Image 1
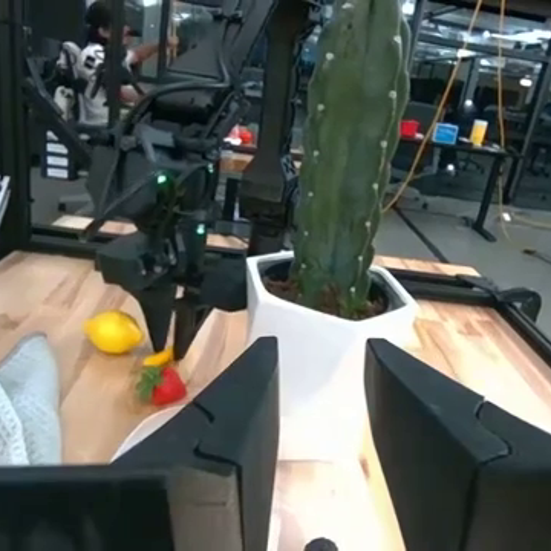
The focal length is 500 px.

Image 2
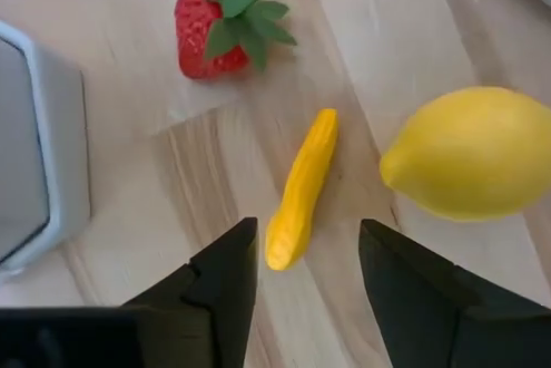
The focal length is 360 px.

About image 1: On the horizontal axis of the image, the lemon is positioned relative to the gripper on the left.
